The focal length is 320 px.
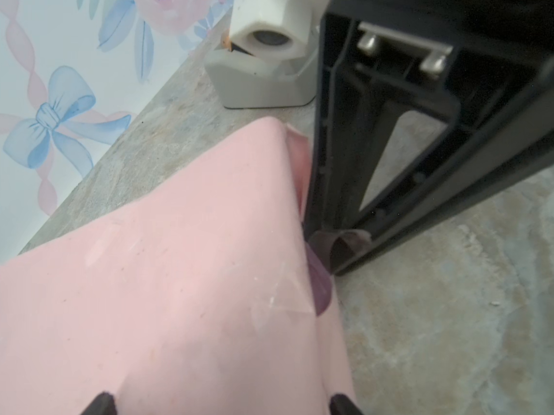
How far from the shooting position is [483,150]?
8.0cm

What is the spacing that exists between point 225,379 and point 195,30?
590 millimetres

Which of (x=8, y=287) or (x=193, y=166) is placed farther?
(x=8, y=287)

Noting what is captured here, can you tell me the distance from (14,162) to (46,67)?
0.128 m

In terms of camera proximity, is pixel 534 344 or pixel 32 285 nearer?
pixel 534 344

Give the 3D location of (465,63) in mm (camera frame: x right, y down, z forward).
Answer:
(40, -29, 80)

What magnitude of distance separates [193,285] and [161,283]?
0.060 feet

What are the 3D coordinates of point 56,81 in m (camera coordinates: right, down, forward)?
(-0.306, -0.164, 0.416)

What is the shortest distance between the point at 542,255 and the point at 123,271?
17.0cm

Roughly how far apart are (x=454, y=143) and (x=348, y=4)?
0.154ft

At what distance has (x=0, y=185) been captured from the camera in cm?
38.5

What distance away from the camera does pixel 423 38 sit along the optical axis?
0.084 metres

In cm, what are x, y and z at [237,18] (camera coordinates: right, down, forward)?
(-1.8, -7.6, 14.4)

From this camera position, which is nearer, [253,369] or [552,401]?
[253,369]

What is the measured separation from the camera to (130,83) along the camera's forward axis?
489 millimetres

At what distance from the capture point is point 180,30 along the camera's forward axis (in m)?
0.534

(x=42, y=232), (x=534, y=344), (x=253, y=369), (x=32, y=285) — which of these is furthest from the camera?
(x=42, y=232)

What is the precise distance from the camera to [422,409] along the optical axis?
130mm

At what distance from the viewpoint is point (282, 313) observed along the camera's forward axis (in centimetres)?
8.5

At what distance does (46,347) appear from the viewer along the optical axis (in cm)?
12.4

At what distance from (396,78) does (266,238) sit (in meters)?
0.054

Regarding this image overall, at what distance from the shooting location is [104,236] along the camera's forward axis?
0.152m

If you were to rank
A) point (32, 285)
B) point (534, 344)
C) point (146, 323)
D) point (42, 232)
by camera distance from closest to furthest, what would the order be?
point (146, 323)
point (534, 344)
point (32, 285)
point (42, 232)
